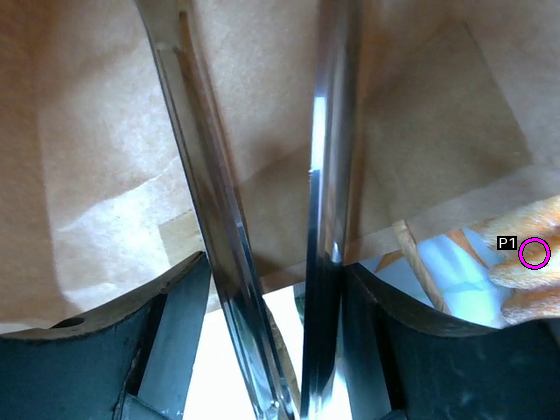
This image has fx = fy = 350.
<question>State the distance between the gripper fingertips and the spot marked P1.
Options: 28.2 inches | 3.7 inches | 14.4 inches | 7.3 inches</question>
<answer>3.7 inches</answer>
